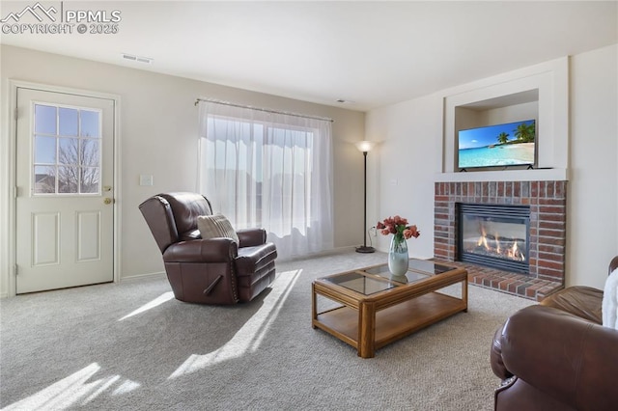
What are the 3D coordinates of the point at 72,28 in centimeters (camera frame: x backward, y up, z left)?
(-272, 149, 198)

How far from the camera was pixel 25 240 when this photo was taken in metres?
3.12

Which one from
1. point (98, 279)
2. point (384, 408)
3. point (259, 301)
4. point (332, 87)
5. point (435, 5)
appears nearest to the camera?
point (384, 408)

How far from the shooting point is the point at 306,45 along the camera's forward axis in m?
3.01

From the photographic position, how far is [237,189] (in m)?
4.15

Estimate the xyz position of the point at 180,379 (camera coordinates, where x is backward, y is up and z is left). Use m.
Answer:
(-1.70, -0.91, 0.68)

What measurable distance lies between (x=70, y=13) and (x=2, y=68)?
1120 millimetres

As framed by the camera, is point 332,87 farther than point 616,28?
Yes

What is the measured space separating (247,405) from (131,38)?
305cm

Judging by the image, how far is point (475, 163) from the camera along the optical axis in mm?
4051

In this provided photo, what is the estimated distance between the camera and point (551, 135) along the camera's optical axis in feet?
11.1

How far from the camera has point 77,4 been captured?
2383mm

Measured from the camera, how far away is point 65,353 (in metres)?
1.99

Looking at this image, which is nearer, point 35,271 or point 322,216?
point 35,271

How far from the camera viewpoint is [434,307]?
256 cm

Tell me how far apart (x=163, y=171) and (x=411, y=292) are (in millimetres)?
3010

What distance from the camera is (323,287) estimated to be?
2240 mm

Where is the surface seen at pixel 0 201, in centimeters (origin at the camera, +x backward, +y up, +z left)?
(-301, 4, 286)

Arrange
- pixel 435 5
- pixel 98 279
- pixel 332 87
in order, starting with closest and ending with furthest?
pixel 435 5 → pixel 98 279 → pixel 332 87

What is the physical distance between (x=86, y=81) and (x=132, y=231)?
1.62m

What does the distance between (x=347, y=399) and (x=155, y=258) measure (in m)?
2.95

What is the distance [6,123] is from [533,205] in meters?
5.28

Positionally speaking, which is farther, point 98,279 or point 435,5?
point 98,279
